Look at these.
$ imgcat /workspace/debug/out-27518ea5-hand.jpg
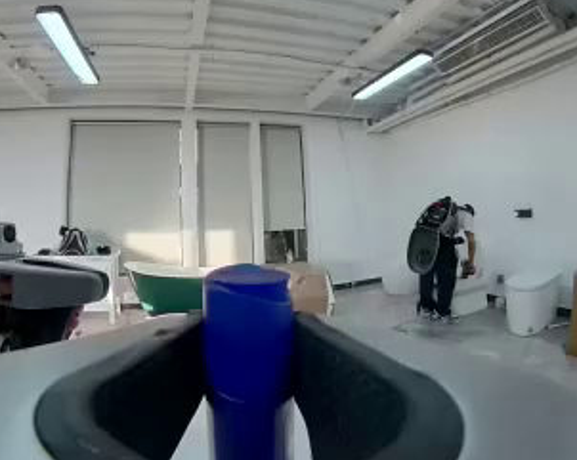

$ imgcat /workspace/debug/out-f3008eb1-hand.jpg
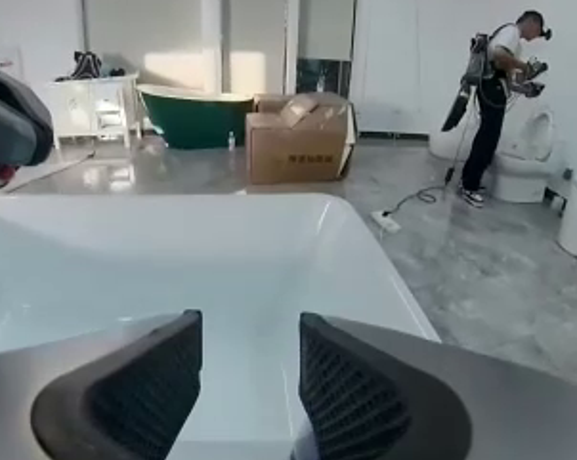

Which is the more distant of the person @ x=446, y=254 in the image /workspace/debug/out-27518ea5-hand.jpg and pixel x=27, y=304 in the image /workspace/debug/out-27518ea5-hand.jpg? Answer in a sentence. My answer is the person @ x=446, y=254 in the image /workspace/debug/out-27518ea5-hand.jpg.
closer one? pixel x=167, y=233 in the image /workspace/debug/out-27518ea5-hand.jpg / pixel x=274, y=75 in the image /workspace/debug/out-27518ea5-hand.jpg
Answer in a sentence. It's pixel x=274, y=75 in the image /workspace/debug/out-27518ea5-hand.jpg.
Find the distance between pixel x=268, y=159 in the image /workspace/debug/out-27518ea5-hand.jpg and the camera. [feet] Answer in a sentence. It's about 13.9 feet away.
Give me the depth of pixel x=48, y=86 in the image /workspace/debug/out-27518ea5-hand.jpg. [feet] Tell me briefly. 8.5 feet from the camera.
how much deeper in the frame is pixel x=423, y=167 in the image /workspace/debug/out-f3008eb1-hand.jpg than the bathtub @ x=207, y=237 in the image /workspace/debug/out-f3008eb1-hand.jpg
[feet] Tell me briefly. Around 6.5 feet deeper.
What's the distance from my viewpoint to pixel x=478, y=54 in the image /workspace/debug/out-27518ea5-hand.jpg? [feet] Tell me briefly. 7.6 feet or so.
